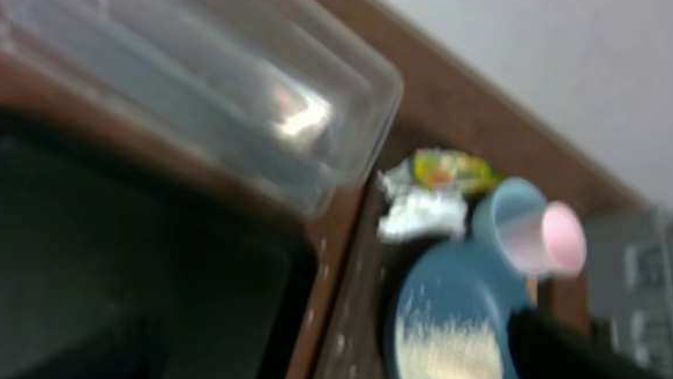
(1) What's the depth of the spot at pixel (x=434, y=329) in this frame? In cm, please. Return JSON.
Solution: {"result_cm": 39.6}
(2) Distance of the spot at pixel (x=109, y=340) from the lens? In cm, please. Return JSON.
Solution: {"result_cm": 7.5}
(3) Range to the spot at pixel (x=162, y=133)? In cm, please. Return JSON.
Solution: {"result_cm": 33.3}
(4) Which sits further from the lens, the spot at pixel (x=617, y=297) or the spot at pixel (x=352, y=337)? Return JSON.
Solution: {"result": "spot at pixel (x=617, y=297)"}
